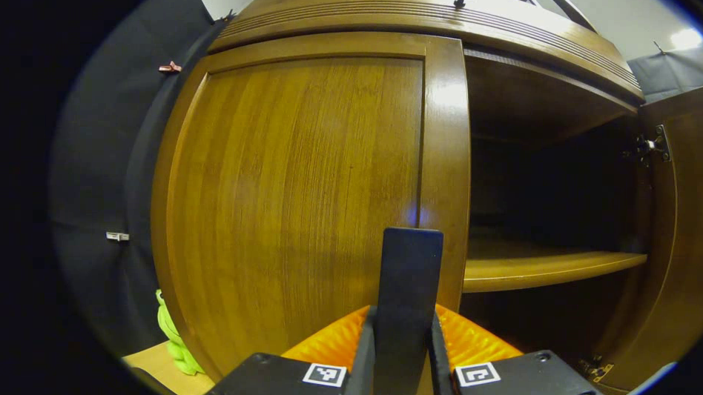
camera to the surface at column 247, row 122 distance pls
17 cm
Let me know whether the surface at column 255, row 179 is farther from the camera than 40 cm.
No
Find the depth of the surface at column 434, row 72.
15 cm
distance from the surface at column 434, row 72 to the surface at column 247, row 122?
15 cm
From the camera, how far is the surface at column 479, row 38?
15 cm
Estimate, in the real 3D scene, the distance from the surface at column 351, row 226 to the surface at column 319, row 267.
4 cm
Length of the straight line joining the surface at column 479, row 38 and the surface at column 247, row 280?
31 cm
Work out how far the surface at column 319, row 267 is from the camera's viewpoint.
15 cm
